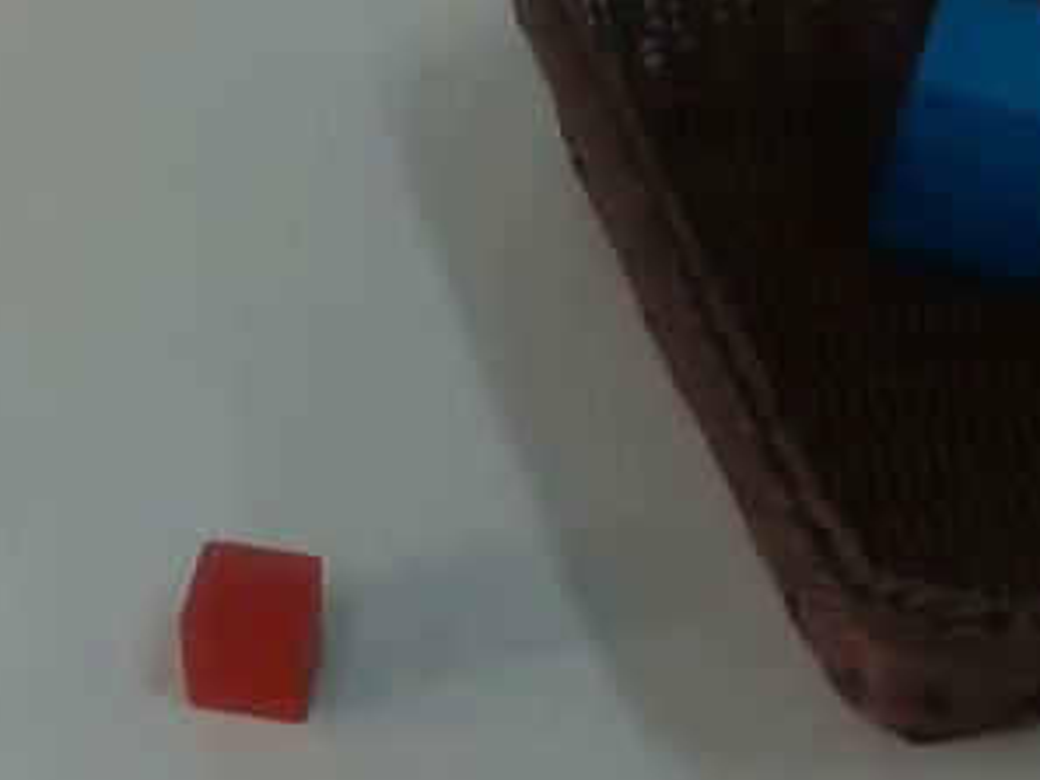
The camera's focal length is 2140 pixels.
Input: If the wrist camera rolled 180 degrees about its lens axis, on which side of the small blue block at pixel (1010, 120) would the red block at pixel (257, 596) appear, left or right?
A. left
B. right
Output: B
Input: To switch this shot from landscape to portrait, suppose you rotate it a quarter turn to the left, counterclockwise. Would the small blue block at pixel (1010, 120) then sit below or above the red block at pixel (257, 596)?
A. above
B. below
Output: A
